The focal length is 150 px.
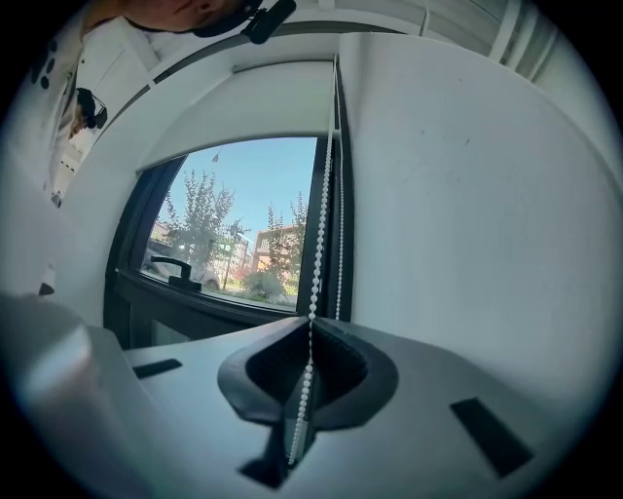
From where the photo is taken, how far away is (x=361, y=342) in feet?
0.228

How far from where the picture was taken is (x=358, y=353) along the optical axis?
0.062 metres

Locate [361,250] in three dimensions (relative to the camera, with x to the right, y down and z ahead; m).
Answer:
(0.069, 0.004, 0.199)

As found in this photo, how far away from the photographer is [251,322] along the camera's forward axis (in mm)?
230

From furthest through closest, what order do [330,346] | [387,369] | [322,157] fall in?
1. [322,157]
2. [330,346]
3. [387,369]

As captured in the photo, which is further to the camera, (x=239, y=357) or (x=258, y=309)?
(x=258, y=309)

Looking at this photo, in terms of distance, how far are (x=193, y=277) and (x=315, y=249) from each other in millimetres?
339

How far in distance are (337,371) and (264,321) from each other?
19.0cm

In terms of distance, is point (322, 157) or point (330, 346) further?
point (322, 157)

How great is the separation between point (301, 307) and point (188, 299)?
236mm

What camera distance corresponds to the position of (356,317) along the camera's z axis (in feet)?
0.597

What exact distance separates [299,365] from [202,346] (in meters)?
0.065

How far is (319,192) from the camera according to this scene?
0.295m

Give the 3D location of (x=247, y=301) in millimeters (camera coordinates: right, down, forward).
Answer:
(-138, 115, 291)

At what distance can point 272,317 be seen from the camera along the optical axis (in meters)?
0.240

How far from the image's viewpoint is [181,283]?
28.8 centimetres

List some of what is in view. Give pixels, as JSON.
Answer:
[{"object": "chain", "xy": [313, 298]}, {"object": "white roller blind", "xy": [253, 107]}]

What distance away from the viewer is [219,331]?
237 millimetres
